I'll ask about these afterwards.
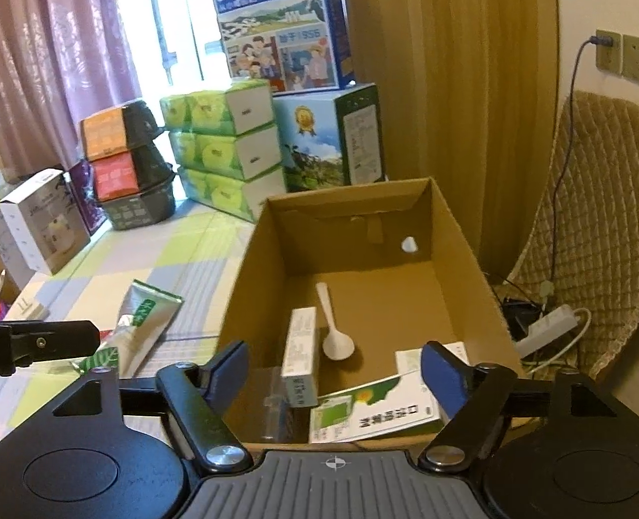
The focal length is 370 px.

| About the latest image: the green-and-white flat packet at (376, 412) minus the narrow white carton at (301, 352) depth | -53 millimetres |
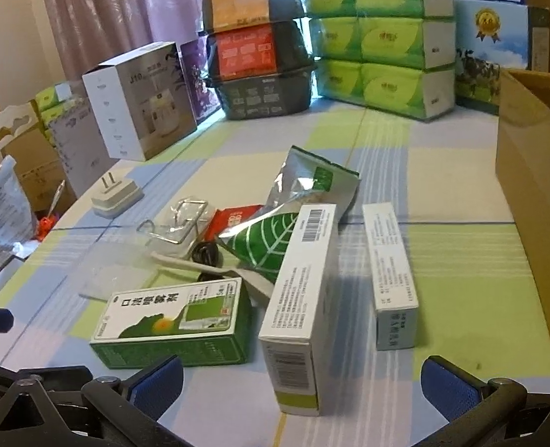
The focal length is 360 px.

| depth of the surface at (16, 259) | 831 millimetres |
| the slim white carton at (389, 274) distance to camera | 231 millimetres |
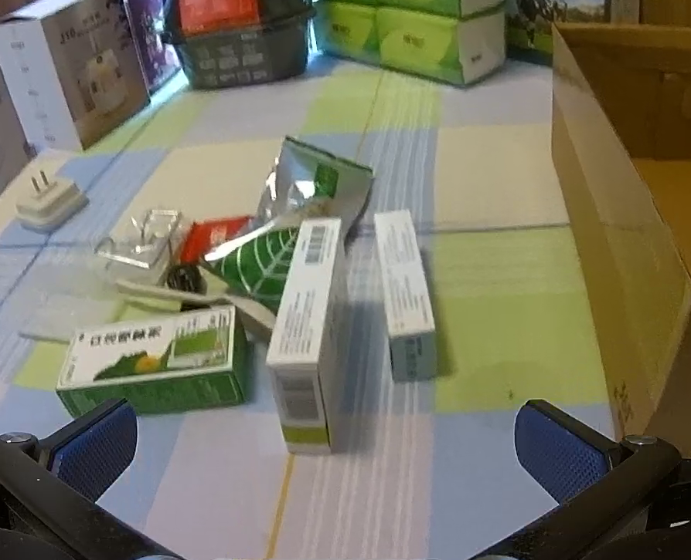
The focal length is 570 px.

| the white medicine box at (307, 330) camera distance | 279 millimetres |
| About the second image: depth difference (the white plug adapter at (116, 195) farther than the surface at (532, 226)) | 216 millimetres |
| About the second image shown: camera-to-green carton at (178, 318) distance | 244 millimetres |
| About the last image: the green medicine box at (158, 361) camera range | 331 millimetres |
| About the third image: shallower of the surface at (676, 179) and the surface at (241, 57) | the surface at (676, 179) |
